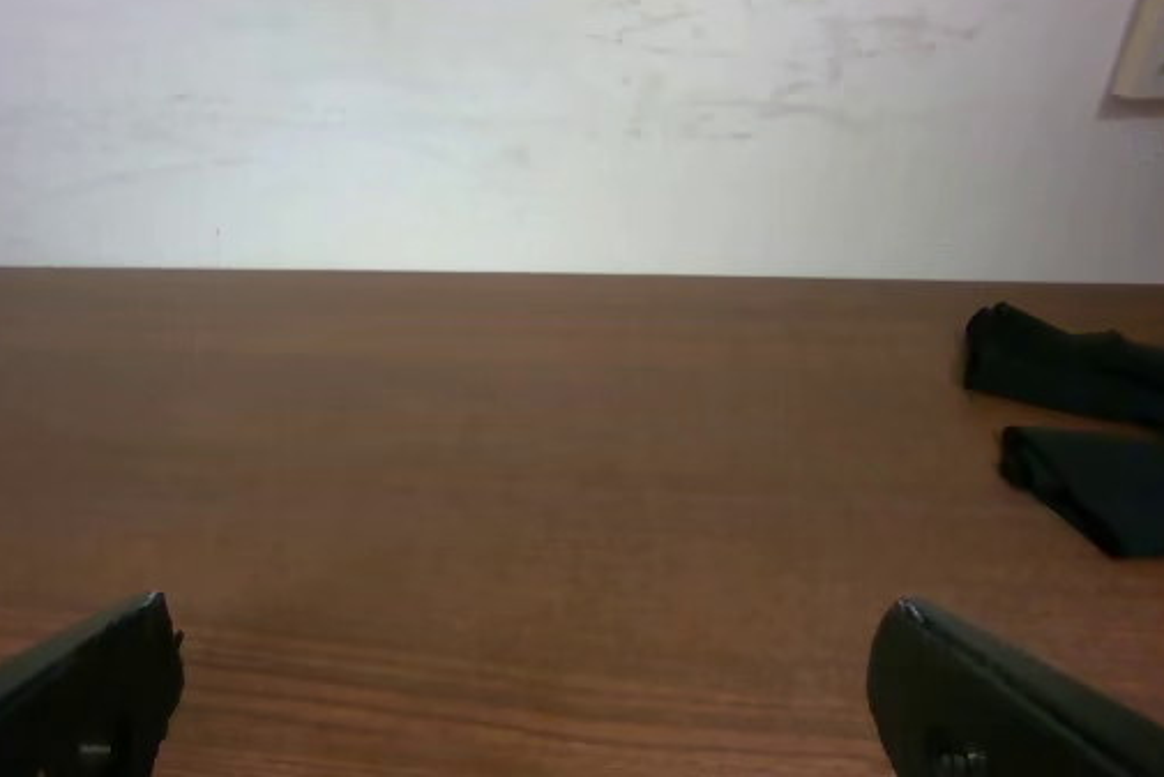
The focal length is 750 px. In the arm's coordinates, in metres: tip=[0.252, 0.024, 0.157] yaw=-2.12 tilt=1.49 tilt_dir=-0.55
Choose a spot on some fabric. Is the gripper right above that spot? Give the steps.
Fabric: pixel (1158, 496)
Spot straight below the gripper: below the picture
Error right in the picture ≈ 0.298 m
Error up in the picture ≈ 0.212 m
Picture right, in the arm's axes = (cos(yaw), sin(yaw)) = (cos(-2.12), sin(-2.12)) = (-0.522, -0.853)
Picture up, in the arm's axes = (-sin(yaw), cos(yaw)) = (0.853, -0.522)
Move = error right × picture right + error up × picture up = 0.298 × (-0.522, -0.853) + 0.212 × (0.853, -0.522) = (0.025, -0.365) m
Target = tip + move = (0.252, 0.024) + (0.025, -0.365) = (0.277, -0.341) m
Distance to move = √(0.025² + (-0.365)²) = 0.366 m
Lined up (within 0.02 m)? 0.366 ≥ 0.02, so no
